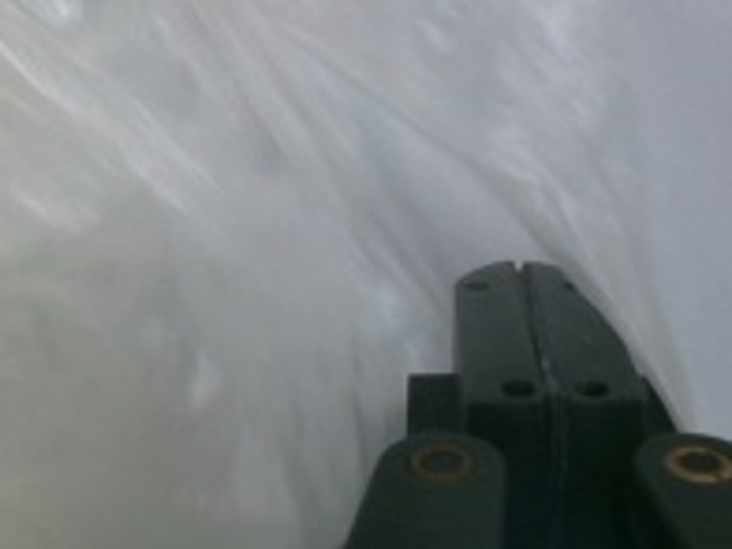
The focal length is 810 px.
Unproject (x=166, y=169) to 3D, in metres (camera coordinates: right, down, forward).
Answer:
(-0.033, -0.017, 0.140)

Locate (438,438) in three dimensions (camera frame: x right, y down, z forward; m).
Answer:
(0.007, 0.015, 0.072)

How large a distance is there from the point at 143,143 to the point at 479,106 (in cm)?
5.8

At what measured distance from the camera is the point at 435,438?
0.072 m

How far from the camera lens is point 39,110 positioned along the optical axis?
0.469 feet

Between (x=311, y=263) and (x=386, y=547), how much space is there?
8.0 cm

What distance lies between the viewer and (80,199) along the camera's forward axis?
5.38 inches

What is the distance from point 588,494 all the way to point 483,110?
0.265 feet

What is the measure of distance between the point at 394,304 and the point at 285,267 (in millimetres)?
19

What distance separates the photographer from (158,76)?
0.146 meters

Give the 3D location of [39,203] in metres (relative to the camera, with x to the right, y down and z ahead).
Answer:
(-0.052, -0.011, 0.136)

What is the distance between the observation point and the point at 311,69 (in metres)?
0.146

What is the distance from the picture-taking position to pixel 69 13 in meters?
0.150

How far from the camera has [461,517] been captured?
6.2 cm

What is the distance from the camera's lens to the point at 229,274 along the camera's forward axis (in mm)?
134

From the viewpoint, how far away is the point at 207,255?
0.135 meters

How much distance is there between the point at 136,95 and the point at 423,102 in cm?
5.0
